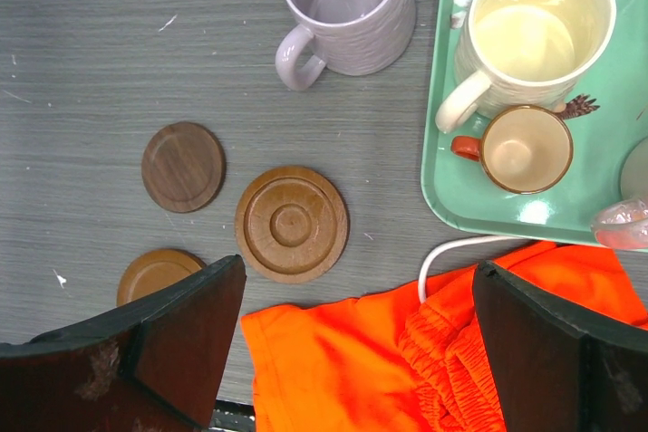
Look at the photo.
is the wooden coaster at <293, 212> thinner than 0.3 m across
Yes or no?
Yes.
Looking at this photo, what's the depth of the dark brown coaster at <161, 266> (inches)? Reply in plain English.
Measured from the camera, the dark brown coaster at <161, 266> is 15.2 in away.
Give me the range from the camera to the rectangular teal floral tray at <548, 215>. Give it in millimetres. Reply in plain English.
Relative to the camera, the rectangular teal floral tray at <548, 215> sits at a depth of 333 mm.
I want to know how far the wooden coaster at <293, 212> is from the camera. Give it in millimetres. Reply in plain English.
The depth of the wooden coaster at <293, 212> is 367 mm.
